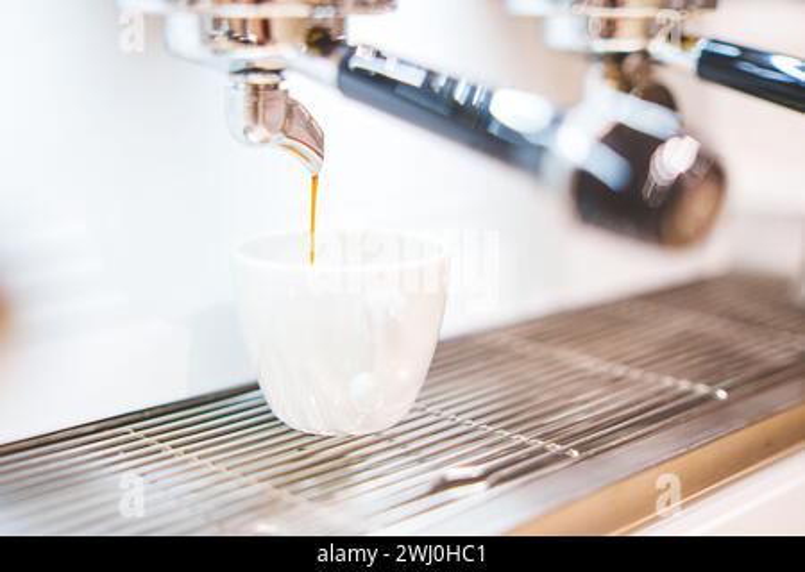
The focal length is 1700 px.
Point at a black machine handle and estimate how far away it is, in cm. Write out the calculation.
Position in the image: (437, 104)
Opposite edges: (340, 59), (542, 152)
Apparent span = sqrt((542 - 340)^2 + (152 - 59)^2) = 222 px
Actual span ≈ 7.0 cm
Depth = focal length * actual span / apparent span = 1700 * 7.0 / 222 = 53.6 cm
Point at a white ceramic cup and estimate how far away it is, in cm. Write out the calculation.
Position in the image: (342, 324)
Opposite edges: (279, 417), (401, 235)
Apparent span = sqrt((401 - 279)^2 + (417 - 235)^2) = 219 px
Actual span ≈ 6.8 cm
Depth = focal length * actual span / apparent span = 1700 * 6.8 / 219 = 52.8 cm
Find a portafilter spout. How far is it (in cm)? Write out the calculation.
Position in the image: (272, 117)
Opposite edges: (229, 79), (322, 159)
Apparent span = sqrt((322 - 229)^2 + (159 - 79)^2) = 123 px
Actual span ≈ 3.7 cm
Depth = focal length * actual span / apparent span = 1700 * 3.7 / 123 = 51.1 cm
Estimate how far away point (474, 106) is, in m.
0.533
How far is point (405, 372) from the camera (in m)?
0.539
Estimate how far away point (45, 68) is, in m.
0.546
